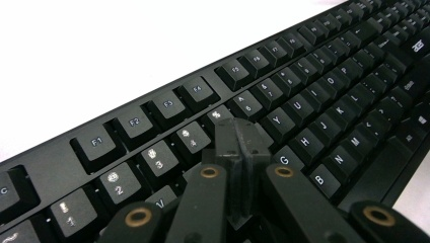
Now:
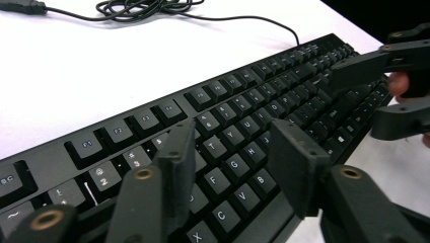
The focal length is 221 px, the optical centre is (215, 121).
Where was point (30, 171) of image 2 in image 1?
[31, 179]
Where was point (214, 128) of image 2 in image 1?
[255, 112]
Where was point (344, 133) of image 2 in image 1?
[425, 111]
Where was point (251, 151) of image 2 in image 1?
[304, 141]
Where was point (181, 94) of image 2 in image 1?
[210, 69]
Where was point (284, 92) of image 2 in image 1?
[342, 60]
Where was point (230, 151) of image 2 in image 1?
[278, 142]
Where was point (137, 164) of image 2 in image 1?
[159, 165]
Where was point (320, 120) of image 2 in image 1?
[393, 96]
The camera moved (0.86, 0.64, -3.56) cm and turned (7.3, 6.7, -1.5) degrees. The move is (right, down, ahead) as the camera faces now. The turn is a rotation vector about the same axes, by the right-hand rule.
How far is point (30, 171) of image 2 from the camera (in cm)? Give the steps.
In image 1: (31, 179)
Lens distortion: small
Corrected for the turn = (31, 179) rotated by (-7.3, -6.7, 1.5) degrees = (-30, 213)
Parallax in x = -30 − 30 = -60 px
Pixels from centre = -30 − 215 = -245 px
Depth = (focal length × move right − pixels from centre × move ahead) / parallax = (221 × 0.86 − (-245) × (-3.56)) / (-60) = (190.06 − 872.2) / (-60) = -682.14 / (-60) = 11.4 cm
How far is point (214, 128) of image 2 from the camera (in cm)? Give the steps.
In image 1: (255, 112)
Lens distortion: small
Corrected for the turn = (255, 112) rotated by (-7.3, -6.7, 1.5) degrees = (229, 141)
Parallax in x = 229 − 214 = 15 px
Pixels from centre = 229 − 215 = 14 px
Depth = (focal length × move right − pixels from centre × move ahead) / parallax = (221 × 0.86 − 14 × (-3.56)) / 15 = (190.06 − (-49.84)) / 15 = 239.9 / 15 = 16.0 cm
